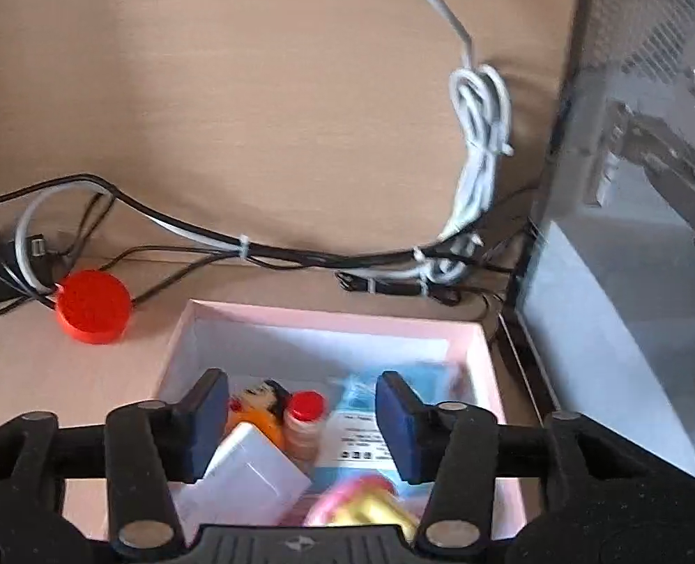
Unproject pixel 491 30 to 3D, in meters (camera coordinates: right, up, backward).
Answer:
(0.114, 0.188, -0.351)

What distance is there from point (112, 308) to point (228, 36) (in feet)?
0.746

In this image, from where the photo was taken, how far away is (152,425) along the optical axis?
0.087m

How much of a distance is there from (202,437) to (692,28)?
25.8 cm

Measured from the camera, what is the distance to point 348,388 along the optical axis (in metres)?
0.313

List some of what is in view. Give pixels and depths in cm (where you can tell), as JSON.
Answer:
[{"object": "red round lid", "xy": [93, 307], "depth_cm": 36.5}, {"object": "yellow-pink toy", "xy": [363, 509]}, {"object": "white card", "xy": [251, 474], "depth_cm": 24.4}, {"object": "small red-capped bottle", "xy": [305, 422], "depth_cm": 28.8}, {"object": "pink box", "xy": [486, 381], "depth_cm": 30.2}]

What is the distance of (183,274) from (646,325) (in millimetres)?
345

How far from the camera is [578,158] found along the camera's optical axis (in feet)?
0.989

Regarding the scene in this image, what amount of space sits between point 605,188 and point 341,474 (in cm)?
22.0

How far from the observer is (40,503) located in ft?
0.191

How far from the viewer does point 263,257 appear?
0.426 m

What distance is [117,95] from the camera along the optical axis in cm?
36.6

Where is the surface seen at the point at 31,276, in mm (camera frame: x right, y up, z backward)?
(-251, 2, -358)

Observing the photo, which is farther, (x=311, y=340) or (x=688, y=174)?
(x=311, y=340)

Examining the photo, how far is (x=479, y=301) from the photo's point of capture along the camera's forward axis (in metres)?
0.456

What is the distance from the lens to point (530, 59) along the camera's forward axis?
365 mm

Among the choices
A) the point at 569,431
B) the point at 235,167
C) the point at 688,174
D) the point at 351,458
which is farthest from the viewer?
the point at 235,167

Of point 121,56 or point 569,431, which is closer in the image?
point 569,431
